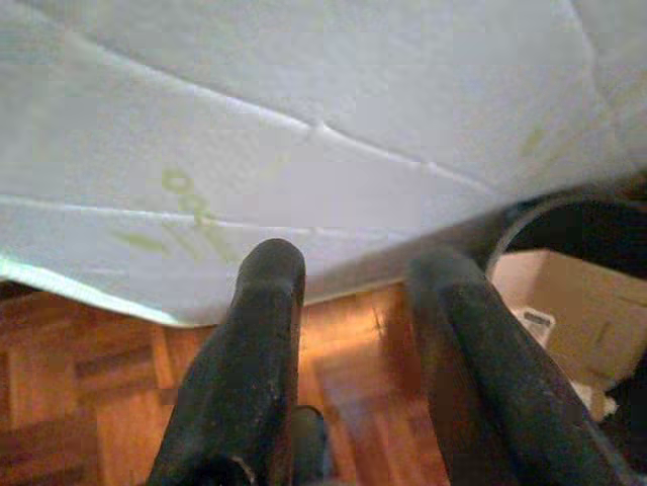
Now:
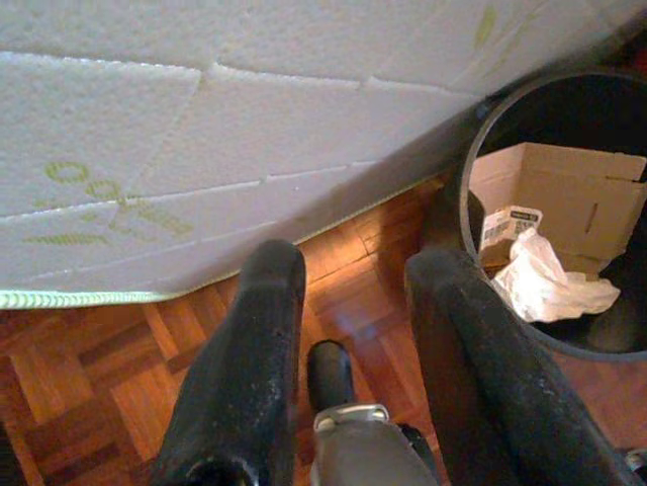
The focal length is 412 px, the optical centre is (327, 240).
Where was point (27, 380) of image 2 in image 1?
[19, 379]
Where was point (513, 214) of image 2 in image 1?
[526, 315]
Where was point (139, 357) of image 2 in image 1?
[133, 380]
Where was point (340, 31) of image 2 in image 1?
[421, 120]
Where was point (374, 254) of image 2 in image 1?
[383, 329]
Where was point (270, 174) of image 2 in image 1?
[322, 226]
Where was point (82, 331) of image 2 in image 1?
[87, 342]
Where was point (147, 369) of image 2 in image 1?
[138, 394]
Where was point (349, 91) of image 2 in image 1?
[410, 169]
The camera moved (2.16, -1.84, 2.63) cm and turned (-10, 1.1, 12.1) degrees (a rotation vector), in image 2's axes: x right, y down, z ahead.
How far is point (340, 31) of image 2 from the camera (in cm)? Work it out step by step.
Match in image 1: (421, 120)
Lens distortion: small
Without the rotation = (421, 120) rotated by (10, -1.1, -12.1) degrees = (382, 20)
Disparity in x = 382 - 340 = 42 px
Pixels from centre = 382 - 327 = 55 px
Depth = (focal length · move right - pixels from centre · move ahead) / disparity = (412 · 2.16 - 55 · 2.63) / 42 = (889.92 - 144.65) / 42 = 745.27 / 42 = 17.7 cm
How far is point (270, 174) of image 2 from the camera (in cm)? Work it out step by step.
Match in image 1: (322, 226)
Lens distortion: small
Without the rotation = (322, 226) rotated by (10, -1.1, -12.1) degrees = (303, 156)
Disparity in x = 303 - 270 = 33 px
Pixels from centre = 303 - 327 = -24 px
Depth = (focal length · move right - pixels from centre · move ahead) / disparity = (412 · 2.16 - (-24) · 2.63) / 33 = (889.92 - (-63.12)) / 33 = 953.04 / 33 = 28.9 cm
